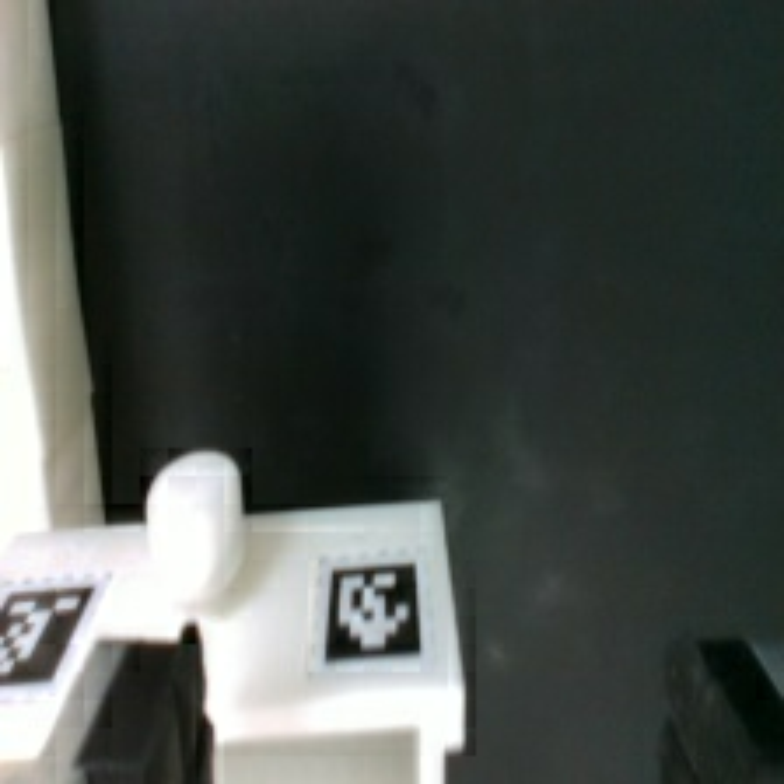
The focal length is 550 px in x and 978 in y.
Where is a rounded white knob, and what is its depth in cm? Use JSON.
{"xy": [197, 533], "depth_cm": 11.8}
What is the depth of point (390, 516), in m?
0.14
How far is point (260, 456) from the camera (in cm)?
19.6
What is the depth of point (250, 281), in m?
0.18
